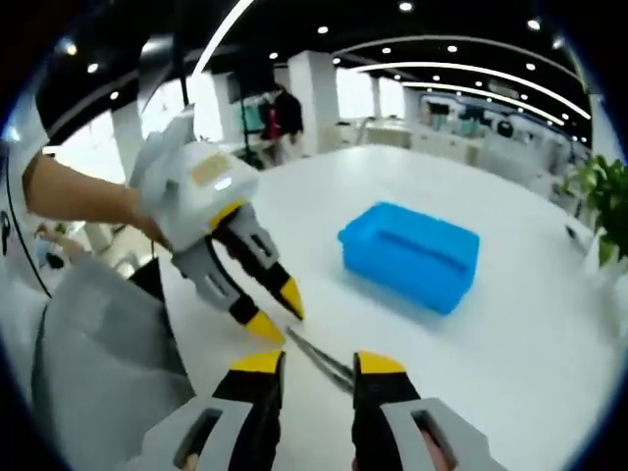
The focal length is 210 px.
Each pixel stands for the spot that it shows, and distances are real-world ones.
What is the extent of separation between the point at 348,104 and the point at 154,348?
5530mm

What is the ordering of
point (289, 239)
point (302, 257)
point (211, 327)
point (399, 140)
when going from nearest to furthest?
point (211, 327)
point (302, 257)
point (289, 239)
point (399, 140)

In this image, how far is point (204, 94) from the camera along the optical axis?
8.950ft

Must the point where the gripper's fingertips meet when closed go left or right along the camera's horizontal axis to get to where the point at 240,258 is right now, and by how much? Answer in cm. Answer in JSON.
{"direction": "left", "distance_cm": 7.9}

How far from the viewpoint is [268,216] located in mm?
436

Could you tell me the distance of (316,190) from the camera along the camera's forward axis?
20.57 inches

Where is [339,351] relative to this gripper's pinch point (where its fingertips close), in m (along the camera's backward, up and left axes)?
(-0.061, -0.037, -0.018)

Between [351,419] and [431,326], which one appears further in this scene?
[431,326]

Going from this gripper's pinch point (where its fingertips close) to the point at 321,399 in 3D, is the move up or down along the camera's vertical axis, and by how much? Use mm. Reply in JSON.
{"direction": "down", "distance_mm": 69}

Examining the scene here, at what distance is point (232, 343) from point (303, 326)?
8.3cm

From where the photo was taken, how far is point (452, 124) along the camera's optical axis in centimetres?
357.1

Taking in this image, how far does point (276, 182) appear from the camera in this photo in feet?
2.048

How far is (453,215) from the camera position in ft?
1.217

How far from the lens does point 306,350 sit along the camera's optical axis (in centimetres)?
19.1

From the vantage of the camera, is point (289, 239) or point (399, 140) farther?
point (399, 140)

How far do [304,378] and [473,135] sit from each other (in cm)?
558.9

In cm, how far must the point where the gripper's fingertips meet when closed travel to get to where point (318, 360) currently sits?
7.1

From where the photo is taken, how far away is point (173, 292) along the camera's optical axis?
27.0 centimetres

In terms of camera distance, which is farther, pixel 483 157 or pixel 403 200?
pixel 483 157

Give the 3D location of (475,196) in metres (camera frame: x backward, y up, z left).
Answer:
(-0.448, 0.153, -0.446)

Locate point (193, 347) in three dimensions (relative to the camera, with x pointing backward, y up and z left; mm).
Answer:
(-194, -114, 144)

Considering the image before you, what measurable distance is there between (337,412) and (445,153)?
2766 millimetres

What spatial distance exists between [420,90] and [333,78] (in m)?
2.899

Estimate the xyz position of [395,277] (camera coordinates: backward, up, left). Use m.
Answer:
(-0.225, -0.030, -0.090)

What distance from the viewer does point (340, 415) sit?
13.5 cm

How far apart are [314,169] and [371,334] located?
0.631 meters

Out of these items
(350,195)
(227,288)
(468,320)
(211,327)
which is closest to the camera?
(227,288)
